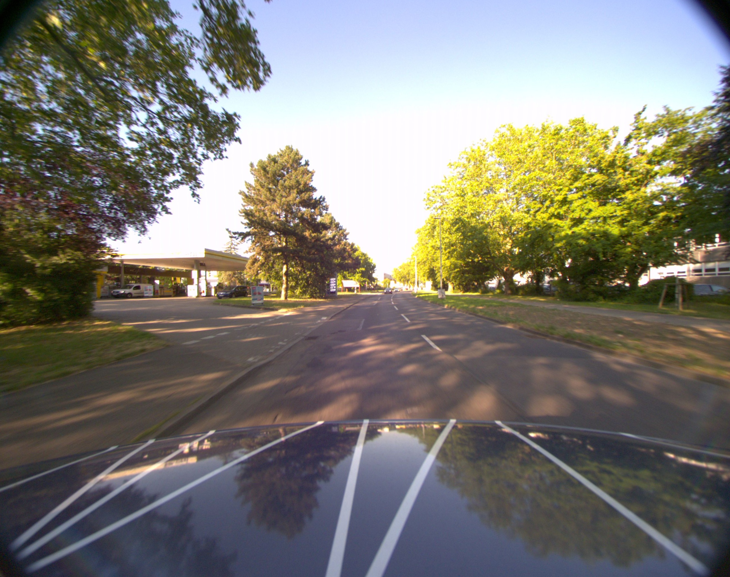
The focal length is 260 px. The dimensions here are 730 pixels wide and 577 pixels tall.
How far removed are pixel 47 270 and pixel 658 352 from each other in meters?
19.2

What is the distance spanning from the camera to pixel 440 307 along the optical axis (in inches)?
863

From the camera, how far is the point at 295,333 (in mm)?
9861

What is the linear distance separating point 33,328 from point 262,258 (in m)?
18.4

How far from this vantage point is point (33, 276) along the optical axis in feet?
30.4

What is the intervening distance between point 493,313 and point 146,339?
17556 millimetres

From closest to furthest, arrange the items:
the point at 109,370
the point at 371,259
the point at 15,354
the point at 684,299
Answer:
the point at 109,370, the point at 15,354, the point at 684,299, the point at 371,259

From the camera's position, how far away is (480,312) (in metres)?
17.2

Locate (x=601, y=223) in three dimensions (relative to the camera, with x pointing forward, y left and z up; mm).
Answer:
(20741, -18987, 5477)

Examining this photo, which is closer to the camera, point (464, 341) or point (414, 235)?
point (464, 341)

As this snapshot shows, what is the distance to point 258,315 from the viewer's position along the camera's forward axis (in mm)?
15145

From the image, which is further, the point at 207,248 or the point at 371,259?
the point at 371,259

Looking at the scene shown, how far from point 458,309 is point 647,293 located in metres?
12.1

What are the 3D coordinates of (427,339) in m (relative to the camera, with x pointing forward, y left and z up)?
(9.32, -2.21, -1.73)

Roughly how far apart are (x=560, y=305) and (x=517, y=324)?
596 inches

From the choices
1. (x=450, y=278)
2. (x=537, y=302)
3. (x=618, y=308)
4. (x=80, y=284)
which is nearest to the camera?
(x=80, y=284)

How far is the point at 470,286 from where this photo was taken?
54.8 m

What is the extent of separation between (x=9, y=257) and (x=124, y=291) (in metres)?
27.1

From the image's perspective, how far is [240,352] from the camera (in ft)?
22.6

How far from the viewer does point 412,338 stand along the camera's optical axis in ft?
30.6

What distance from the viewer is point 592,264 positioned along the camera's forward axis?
73.4 feet

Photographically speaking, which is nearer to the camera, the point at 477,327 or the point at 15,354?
the point at 15,354

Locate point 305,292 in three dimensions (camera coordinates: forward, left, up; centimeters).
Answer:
(3337, 795, -7)
